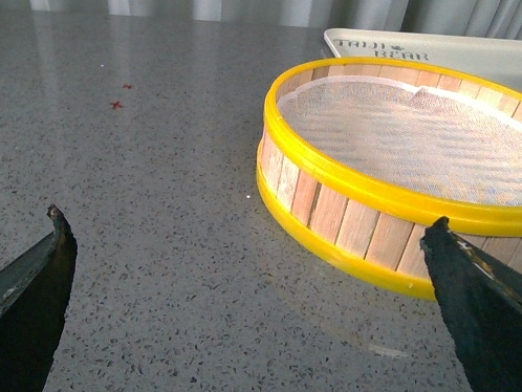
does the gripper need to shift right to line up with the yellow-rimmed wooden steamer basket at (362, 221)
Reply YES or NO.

YES

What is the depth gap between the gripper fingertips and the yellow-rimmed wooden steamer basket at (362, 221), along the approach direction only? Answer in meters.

Roughly 0.105 m.

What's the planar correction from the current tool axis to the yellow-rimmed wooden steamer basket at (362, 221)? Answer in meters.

Right 0.077 m, then down 0.081 m.

